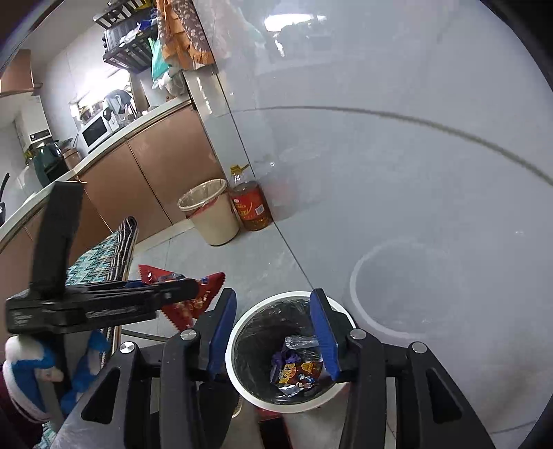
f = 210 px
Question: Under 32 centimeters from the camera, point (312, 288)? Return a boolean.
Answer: false

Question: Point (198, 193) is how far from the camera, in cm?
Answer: Point (198, 193) sits about 110.9 centimeters away.

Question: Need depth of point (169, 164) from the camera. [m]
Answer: 1.078 meters.

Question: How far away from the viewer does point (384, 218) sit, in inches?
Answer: Somewhere near 6.1 inches.

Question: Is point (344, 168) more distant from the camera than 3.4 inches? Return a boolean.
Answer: true

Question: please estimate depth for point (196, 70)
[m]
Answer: Somewhere near 0.693 meters.

